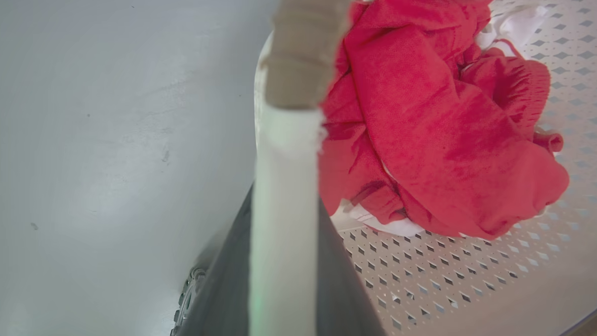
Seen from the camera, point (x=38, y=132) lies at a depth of 18.0 centimetres.
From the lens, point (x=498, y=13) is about 17.9 centimetres away.
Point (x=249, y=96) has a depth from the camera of 21.1 centimetres.
